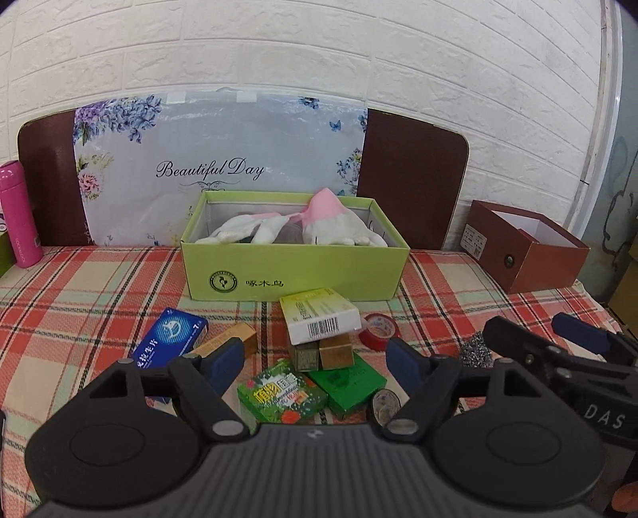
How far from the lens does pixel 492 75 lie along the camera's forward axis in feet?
1.33

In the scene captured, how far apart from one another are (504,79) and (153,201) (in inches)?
27.51

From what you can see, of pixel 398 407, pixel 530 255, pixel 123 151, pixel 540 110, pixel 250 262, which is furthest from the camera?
pixel 540 110

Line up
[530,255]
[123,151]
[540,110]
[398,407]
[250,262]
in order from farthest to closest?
1. [540,110]
2. [530,255]
3. [123,151]
4. [250,262]
5. [398,407]

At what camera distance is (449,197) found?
1.697 ft

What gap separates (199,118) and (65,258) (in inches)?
13.47

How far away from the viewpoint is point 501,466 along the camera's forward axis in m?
0.04

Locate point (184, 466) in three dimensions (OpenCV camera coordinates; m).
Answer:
(-0.026, 0.039, 0.044)

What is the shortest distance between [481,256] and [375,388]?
0.40 metres

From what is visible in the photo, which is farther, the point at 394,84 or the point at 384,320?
the point at 394,84

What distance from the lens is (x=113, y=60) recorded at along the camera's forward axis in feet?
0.98

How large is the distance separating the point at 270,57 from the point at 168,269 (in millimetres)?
356

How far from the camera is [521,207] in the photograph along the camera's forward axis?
23.30 inches

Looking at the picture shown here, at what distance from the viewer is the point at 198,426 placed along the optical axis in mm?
63

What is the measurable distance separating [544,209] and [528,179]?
0.431 feet

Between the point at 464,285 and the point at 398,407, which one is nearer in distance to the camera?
the point at 398,407

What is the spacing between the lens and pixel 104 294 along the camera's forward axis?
338mm

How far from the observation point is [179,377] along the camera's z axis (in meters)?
0.08

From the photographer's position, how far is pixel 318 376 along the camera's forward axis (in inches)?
10.86

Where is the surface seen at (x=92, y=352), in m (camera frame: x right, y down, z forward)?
(-0.255, 0.095, 0.261)

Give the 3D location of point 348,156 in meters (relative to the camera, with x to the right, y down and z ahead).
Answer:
(0.053, -0.180, 0.448)

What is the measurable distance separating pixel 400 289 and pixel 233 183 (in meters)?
0.31

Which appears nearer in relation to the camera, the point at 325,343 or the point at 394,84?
the point at 325,343
